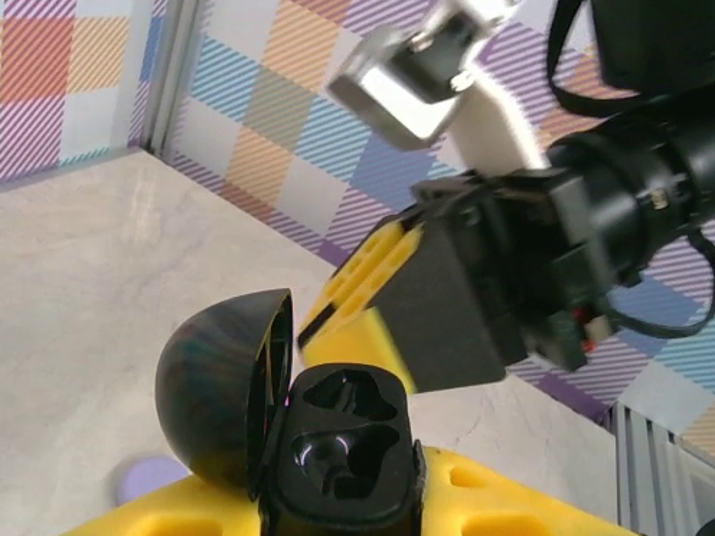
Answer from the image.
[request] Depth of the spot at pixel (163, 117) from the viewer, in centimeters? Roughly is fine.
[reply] 80 centimetres.
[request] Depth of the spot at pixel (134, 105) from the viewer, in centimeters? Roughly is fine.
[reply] 77 centimetres.
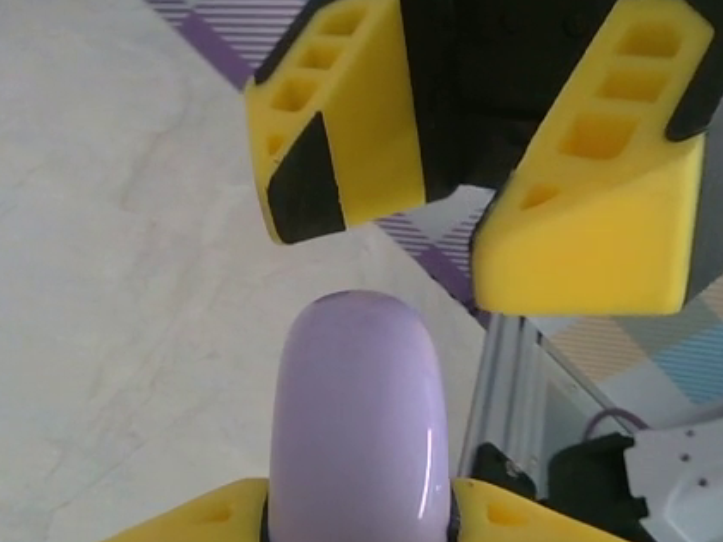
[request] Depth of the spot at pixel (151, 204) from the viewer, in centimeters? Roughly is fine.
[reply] 48 centimetres.
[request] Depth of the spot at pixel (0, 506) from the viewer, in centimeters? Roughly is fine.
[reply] 32 centimetres.
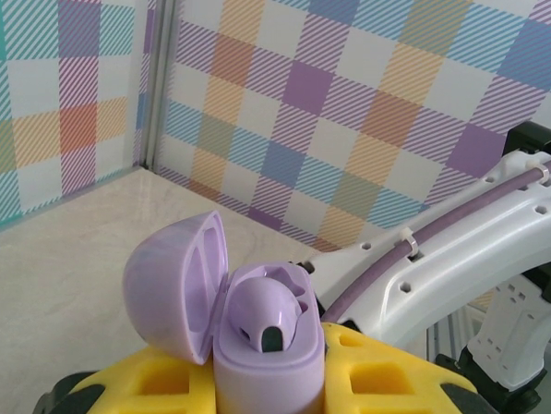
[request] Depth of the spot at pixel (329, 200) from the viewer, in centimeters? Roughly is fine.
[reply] 82 centimetres.
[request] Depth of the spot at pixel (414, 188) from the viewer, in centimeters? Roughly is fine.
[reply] 74 centimetres.
